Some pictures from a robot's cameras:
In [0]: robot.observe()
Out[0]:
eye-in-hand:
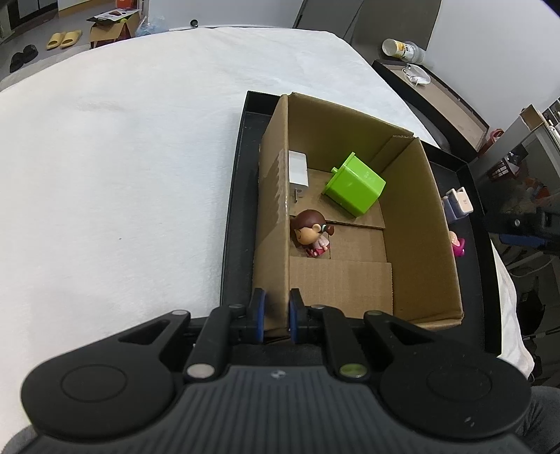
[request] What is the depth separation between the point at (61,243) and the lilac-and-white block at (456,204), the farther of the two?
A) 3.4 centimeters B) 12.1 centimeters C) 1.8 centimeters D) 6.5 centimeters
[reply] B
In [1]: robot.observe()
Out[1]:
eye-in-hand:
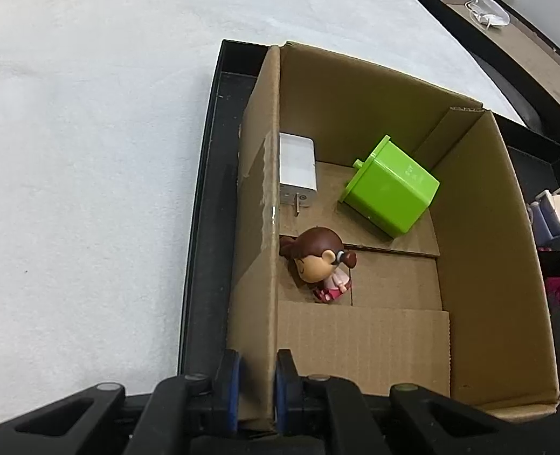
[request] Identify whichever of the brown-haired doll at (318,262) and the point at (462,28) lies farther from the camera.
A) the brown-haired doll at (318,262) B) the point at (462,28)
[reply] B
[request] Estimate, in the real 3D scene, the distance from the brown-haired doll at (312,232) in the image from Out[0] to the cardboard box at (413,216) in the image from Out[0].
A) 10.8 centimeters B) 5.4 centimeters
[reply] A
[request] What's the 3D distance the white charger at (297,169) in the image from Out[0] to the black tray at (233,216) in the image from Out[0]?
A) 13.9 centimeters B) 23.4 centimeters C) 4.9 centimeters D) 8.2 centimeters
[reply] D
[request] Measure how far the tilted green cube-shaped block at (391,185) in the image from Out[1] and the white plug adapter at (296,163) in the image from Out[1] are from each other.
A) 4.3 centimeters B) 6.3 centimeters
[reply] B
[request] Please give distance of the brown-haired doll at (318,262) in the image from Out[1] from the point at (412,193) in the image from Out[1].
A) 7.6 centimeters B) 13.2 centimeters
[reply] A
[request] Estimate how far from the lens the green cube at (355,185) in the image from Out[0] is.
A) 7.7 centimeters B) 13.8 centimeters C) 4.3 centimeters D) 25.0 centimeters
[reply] D
